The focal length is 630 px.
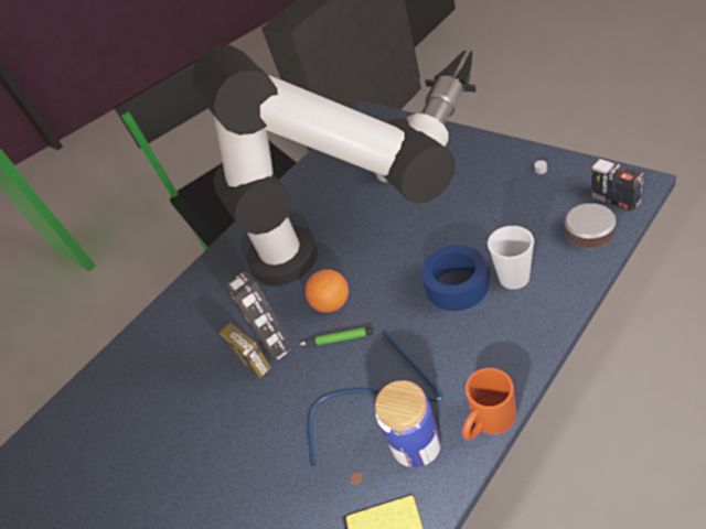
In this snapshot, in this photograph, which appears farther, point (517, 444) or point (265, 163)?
point (517, 444)

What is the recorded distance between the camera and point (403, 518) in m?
0.850

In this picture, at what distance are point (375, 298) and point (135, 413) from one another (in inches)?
18.75

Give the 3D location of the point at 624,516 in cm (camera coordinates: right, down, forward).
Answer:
(71.0, 65.8, 165.2)

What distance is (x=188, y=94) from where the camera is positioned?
2.149m

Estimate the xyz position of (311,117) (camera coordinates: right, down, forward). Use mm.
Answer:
(-66, -236, 1014)

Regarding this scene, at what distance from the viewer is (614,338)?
1.999m

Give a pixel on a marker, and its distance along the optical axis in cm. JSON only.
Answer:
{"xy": [340, 336], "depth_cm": 110.7}

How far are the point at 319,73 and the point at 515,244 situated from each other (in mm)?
1733

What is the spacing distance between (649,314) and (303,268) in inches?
51.97

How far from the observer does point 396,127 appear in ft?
3.544

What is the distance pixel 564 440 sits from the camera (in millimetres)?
1825

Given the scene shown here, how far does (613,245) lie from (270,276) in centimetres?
62.9

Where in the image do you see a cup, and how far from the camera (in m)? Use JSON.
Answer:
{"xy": [512, 246], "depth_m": 1.096}

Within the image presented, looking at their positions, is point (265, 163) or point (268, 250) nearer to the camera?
point (265, 163)

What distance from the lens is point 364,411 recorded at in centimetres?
101.2

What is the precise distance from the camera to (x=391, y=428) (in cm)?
85.0

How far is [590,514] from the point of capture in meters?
1.676

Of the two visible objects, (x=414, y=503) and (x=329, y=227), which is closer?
(x=414, y=503)
